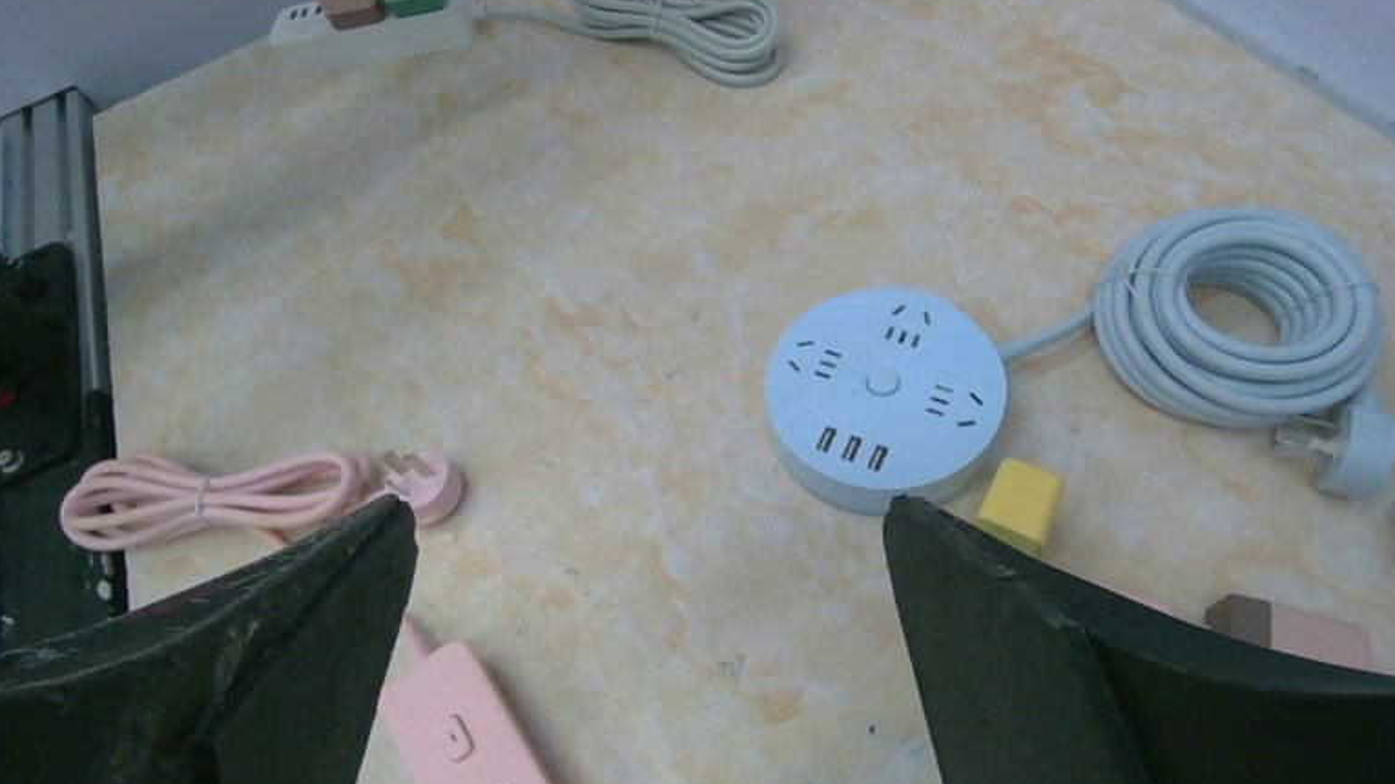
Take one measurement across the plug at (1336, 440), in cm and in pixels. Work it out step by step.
True size ≈ 3.6 cm
Edges: (1324, 492), (1345, 407)
Size in the image = √((1345 - 1324)² + (492 - 407)²) = 88 px
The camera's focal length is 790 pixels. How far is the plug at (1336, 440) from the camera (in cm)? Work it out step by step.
Depth = focal length · true size / size in the image = 790 · 3.6 / 88 = 32.3 cm
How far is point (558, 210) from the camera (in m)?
0.496
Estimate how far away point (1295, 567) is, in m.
0.317
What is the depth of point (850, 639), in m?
0.336
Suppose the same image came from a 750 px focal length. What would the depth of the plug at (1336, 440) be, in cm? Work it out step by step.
Depth = focal length · true size / size in the image = 750 · 3.6 / 88 = 30.7 cm
